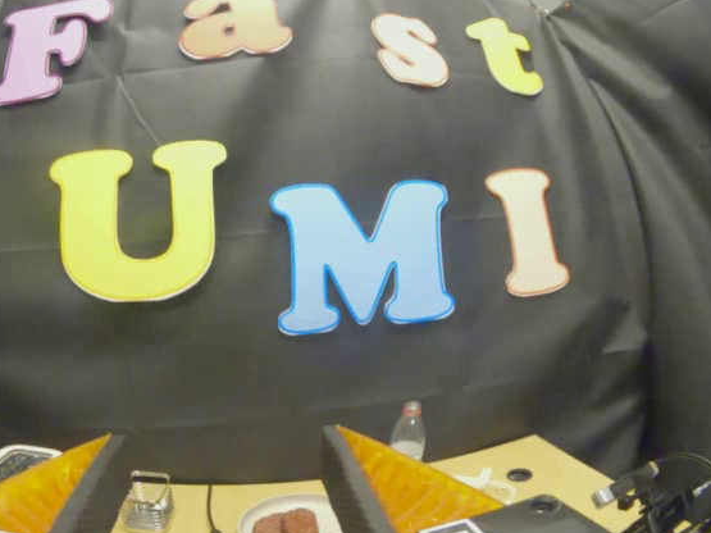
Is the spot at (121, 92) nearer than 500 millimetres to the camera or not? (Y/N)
N
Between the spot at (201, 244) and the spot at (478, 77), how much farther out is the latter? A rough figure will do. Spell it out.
two hundred sixty-seven millimetres
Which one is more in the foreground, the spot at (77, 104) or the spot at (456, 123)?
the spot at (77, 104)
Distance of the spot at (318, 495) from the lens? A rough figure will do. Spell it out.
six hundred sixty-nine millimetres
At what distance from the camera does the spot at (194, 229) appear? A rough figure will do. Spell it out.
seven hundred thirteen millimetres
